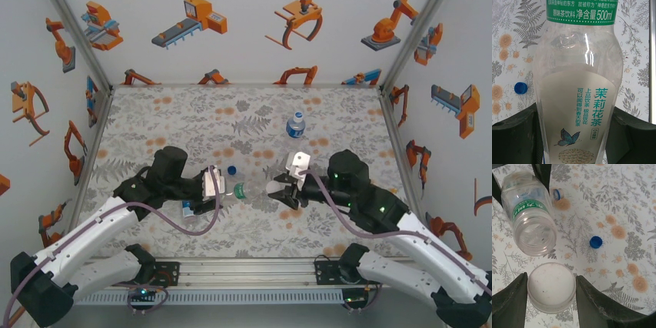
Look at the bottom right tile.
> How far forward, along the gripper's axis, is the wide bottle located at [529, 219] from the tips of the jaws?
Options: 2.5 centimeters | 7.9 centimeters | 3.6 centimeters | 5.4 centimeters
5.4 centimeters
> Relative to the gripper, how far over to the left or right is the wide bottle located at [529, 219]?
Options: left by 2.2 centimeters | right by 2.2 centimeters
left by 2.2 centimeters
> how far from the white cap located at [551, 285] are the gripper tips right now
0.6 centimeters.
